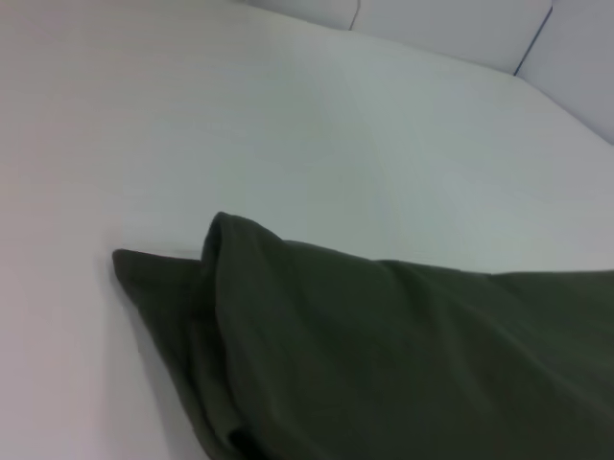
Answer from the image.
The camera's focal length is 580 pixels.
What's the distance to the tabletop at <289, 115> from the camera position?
The image puts the tabletop at <289, 115> at a depth of 22.1 inches.
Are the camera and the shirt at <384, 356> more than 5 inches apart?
yes
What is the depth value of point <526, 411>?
From where the picture was taken, point <526, 411> is about 12.8 inches away.
